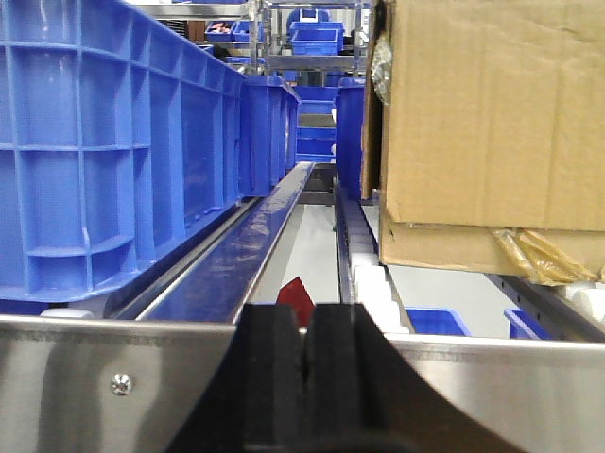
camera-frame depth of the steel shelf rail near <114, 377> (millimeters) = 166
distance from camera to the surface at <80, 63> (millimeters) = 233
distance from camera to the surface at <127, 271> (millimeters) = 278
